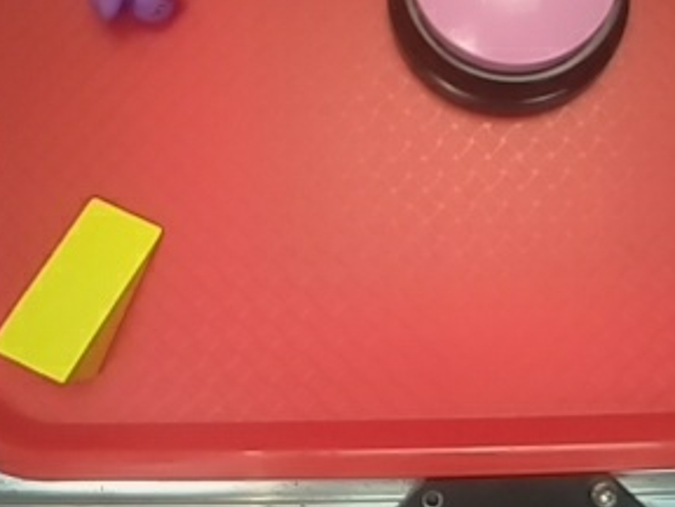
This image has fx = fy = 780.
is the yellow block at (x=57, y=332) thinner than 0.02m across
Write 1 for yes and 0 for no. -> 0
What's the physical length of the yellow block at (x=57, y=332)? -> 0.067m
What depth does the camera see the yellow block at (x=57, y=332) at? -> 0.282m
